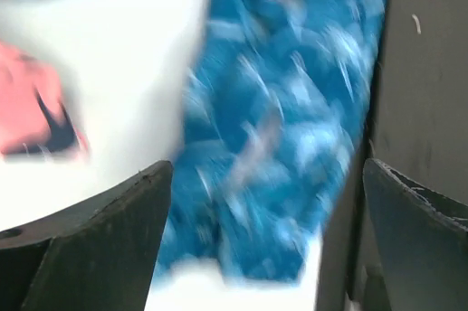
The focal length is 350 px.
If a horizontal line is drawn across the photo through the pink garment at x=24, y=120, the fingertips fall below it.
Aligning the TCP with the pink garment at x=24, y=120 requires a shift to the left.
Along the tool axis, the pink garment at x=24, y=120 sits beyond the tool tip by 13.0 centimetres.
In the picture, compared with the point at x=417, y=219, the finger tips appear higher.
